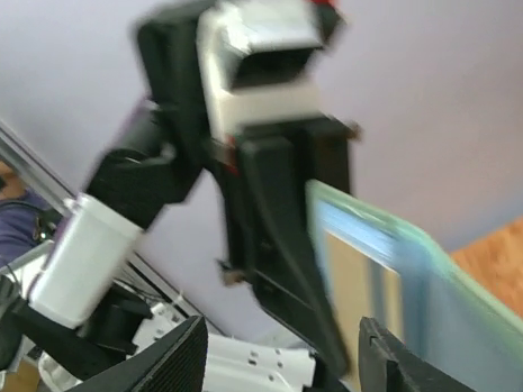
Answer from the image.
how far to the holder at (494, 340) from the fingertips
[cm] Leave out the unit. 6
